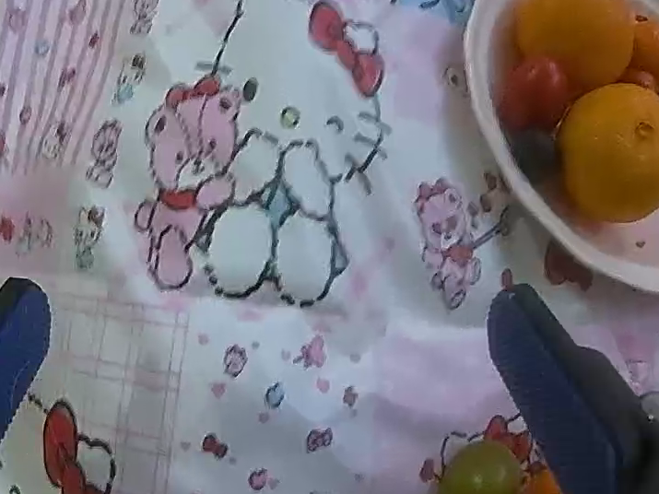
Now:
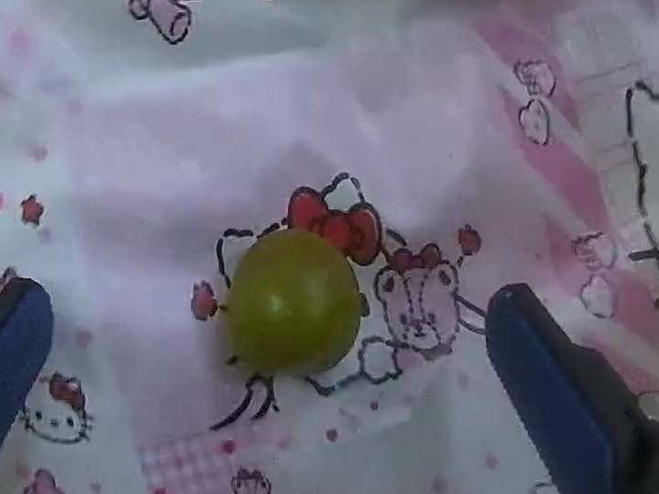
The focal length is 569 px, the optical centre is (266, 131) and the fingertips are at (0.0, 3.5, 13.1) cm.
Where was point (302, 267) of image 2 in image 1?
[498, 463]
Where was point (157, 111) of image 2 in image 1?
[431, 350]
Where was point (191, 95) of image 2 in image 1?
[452, 344]
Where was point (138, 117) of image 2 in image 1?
[420, 350]
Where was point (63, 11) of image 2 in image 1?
[390, 268]
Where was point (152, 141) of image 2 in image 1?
[424, 367]
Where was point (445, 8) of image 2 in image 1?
[600, 318]
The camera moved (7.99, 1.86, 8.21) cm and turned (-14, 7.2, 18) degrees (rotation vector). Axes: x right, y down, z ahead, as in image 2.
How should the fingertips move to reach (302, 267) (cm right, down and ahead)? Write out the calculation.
Same point in image 1: (498, 463)
Lens distortion: too large to triangulate
Depth ≈ 11.7 cm
Right of the camera = (x − centre x) × depth ÷ focal length = (302 − 266) × 11.7 ÷ 569 = 0.7 cm
Down from the camera = (y − centre y) × depth ÷ focal length = (267 − 131) × 11.7 ÷ 569 = 2.8 cm
From the fingertips = (right, down, depth) − fingertips = (0.7, 2.8, 11.7) − (0.0, 3.5, 13.1) = (0.7, -0.7, -1.4) cm
Is that point where the fingertips would close? yes
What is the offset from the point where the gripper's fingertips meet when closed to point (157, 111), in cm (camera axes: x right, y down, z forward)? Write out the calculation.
Same point in image 1: (431, 350)
Lens distortion: too large to triangulate
Depth ≈ 14.0 cm
Right of the camera = (x − centre x) × depth ÷ focal length = (157 − 266) × 14.0 ÷ 569 = -2.7 cm
Down from the camera = (y − centre y) × depth ÷ focal length = (111 − 131) × 14.0 ÷ 569 = -0.5 cm
From the fingertips = (right, down, depth) − fingertips = (-2.7, -0.5, 14.0) − (0.0, 3.5, 13.1) = (-2.7, -4.0, 0.9) cm
Is that point where the fingertips would close? no
